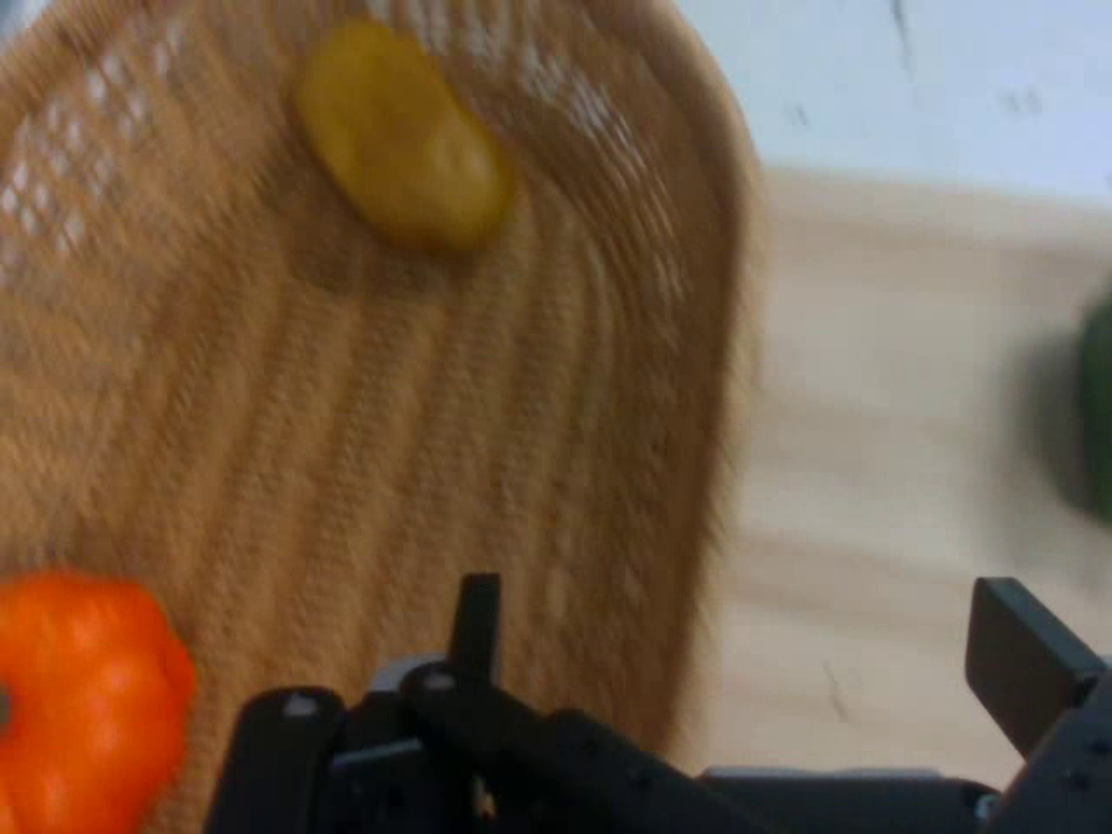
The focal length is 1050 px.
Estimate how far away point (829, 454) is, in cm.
36.1
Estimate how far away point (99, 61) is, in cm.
36.1
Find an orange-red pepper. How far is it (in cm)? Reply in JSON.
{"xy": [86, 697], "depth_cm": 29.8}
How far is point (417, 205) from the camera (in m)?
0.345
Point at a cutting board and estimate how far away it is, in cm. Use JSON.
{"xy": [904, 504], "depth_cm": 35.3}
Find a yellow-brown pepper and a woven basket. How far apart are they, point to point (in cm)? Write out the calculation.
Yellow-brown pepper: at (403, 139), depth ≈ 34.3 cm
Woven basket: at (350, 436), depth ≈ 36.9 cm
Offset in the image plane ≈ 10.0 cm
Depth offset = 36.9 − 34.3 = 2.6 cm
Total distance = √(offset in the image plane² + depth offset²) = √(10.0² + 2.6²) = 10.3 cm
